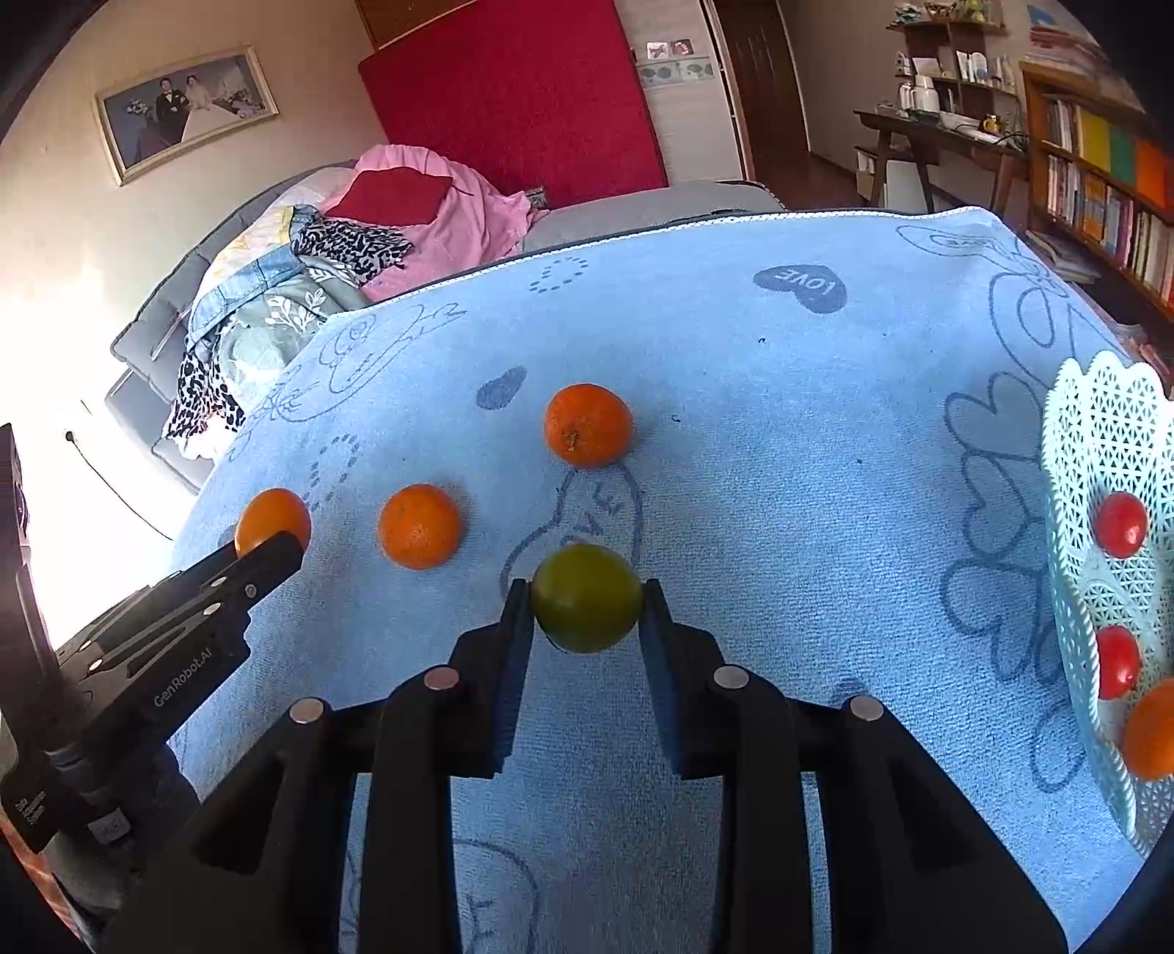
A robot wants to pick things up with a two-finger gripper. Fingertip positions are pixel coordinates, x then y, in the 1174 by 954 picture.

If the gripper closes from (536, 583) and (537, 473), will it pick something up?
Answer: No

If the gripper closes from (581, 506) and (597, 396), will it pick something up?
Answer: Yes

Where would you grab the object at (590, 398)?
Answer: [[515, 468], [679, 434]]

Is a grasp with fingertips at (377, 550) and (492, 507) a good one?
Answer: Yes

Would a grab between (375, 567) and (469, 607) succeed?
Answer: No

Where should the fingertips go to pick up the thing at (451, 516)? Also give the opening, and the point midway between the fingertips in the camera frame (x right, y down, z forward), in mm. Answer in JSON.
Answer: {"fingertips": [[387, 586], [477, 494]], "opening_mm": 62, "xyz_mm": [-70, 27, 202]}

